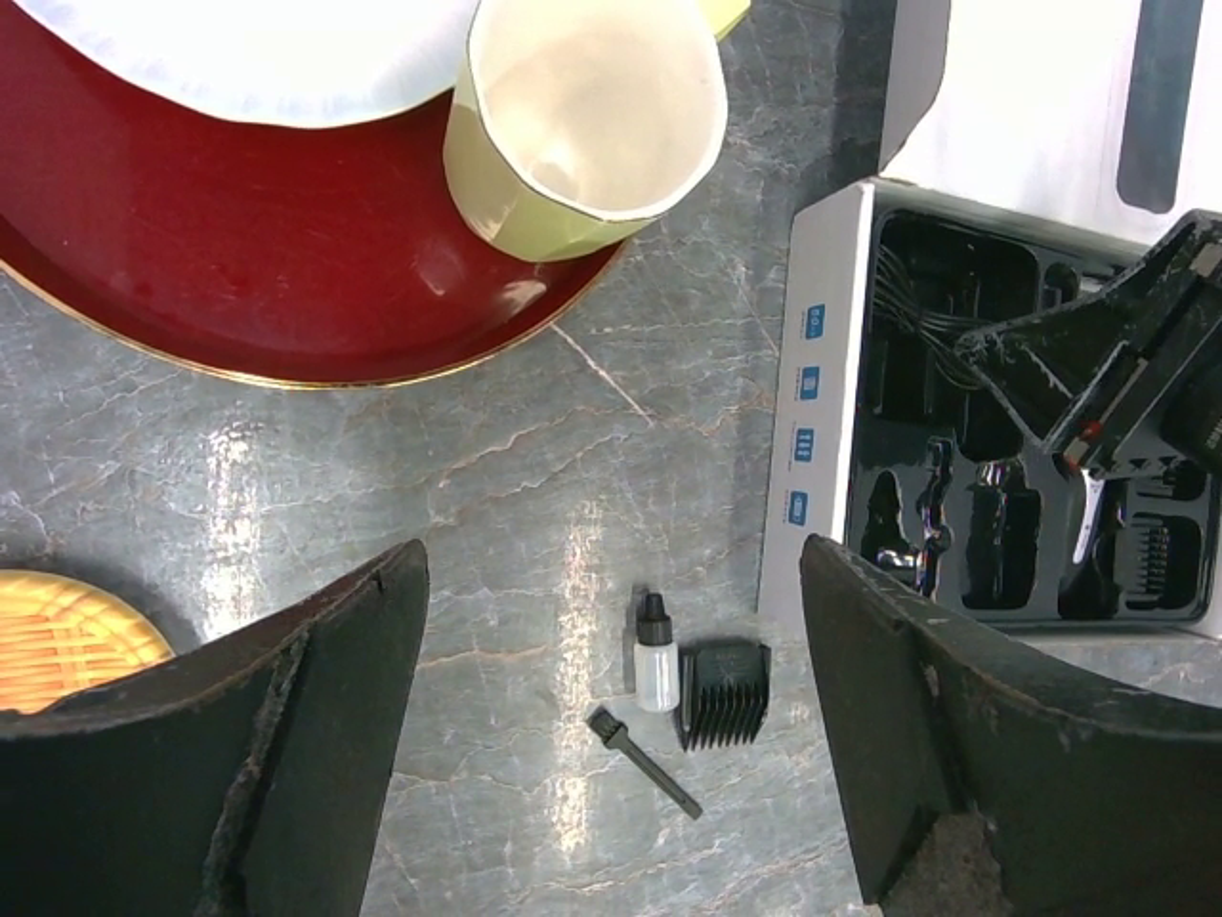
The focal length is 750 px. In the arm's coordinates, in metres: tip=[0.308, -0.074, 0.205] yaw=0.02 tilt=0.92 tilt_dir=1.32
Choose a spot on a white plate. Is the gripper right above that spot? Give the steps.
White plate: at (270, 62)
Going straight down, the gripper lands at: (475, 502)
Gap right in the picture ~ -0.078 m
Gap up in the picture ~ 0.160 m
Picture right, in the arm's axes = (cos(yaw), sin(yaw)) = (cos(0.02), sin(0.02)) = (1.000, 0.020)
Picture up, in the arm's axes = (-sin(yaw), cos(yaw)) = (-0.020, 1.000)
Move = gap right * picture right + gap up * picture up = -0.078 * (1.000, 0.020) + 0.160 * (-0.020, 1.000) = (-0.081, 0.158) m
Goal = tip + move = (0.308, -0.074) + (-0.081, 0.158) = (0.227, 0.084) m
Length of the move = sqrt((-0.081)**2 + 0.158**2) = 0.178 m
Lined up (within 0.02 m)? 0.178 >= 0.02, so no
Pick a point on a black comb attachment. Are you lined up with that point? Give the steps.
Black comb attachment: at (722, 677)
Going straight down, the gripper lands at: (475, 502)
Gap right in the picture ~ 0.119 m
Gap up in the picture ~ -0.089 m
Picture right, in the arm's axes = (cos(yaw), sin(yaw)) = (cos(0.02), sin(0.02)) = (1.000, 0.020)
Picture up, in the arm's axes = (-sin(yaw), cos(yaw)) = (-0.020, 1.000)
Move = gap right * picture right + gap up * picture up = 0.119 * (1.000, 0.020) + (-0.089) * (-0.020, 1.000) = (0.121, -0.087) m
Goal = tip + move = (0.308, -0.074) + (0.121, -0.087) = (0.429, -0.161) m
Length of the move = sqrt(0.121**2 + (-0.087)**2) = 0.149 m
Lined up (within 0.02 m)? 0.149 >= 0.02, so no
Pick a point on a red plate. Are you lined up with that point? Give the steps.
Red plate: at (277, 256)
Going straight down, the gripper lands at: (475, 502)
Gap right in the picture ~ -0.079 m
Gap up in the picture ~ 0.101 m
Picture right, in the arm's axes = (cos(yaw), sin(yaw)) = (cos(0.02), sin(0.02)) = (1.000, 0.020)
Picture up, in the arm's axes = (-sin(yaw), cos(yaw)) = (-0.020, 1.000)
Move = gap right * picture right + gap up * picture up = -0.079 * (1.000, 0.020) + 0.101 * (-0.020, 1.000) = (-0.081, 0.099) m
Goal = tip + move = (0.308, -0.074) + (-0.081, 0.099) = (0.227, 0.025) m
Length of the move = sqrt((-0.081)**2 + 0.099**2) = 0.128 m
Lined up (within 0.02 m)? 0.128 >= 0.02, so no
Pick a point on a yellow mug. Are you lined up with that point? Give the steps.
Yellow mug: at (587, 115)
Going straight down, the gripper lands at: (475, 502)
Gap right in the picture ~ 0.035 m
Gap up in the picture ~ 0.151 m
Picture right, in the arm's axes = (cos(yaw), sin(yaw)) = (cos(0.02), sin(0.02)) = (1.000, 0.020)
Picture up, in the arm's axes = (-sin(yaw), cos(yaw)) = (-0.020, 1.000)
Move = gap right * picture right + gap up * picture up = 0.035 * (1.000, 0.020) + 0.151 * (-0.020, 1.000) = (0.032, 0.152) m
Goal = tip + move = (0.308, -0.074) + (0.032, 0.152) = (0.340, 0.078) m
Length of the move = sqrt(0.032**2 + 0.152**2) = 0.155 m
Lined up (within 0.02 m)? 0.155 >= 0.02, so no
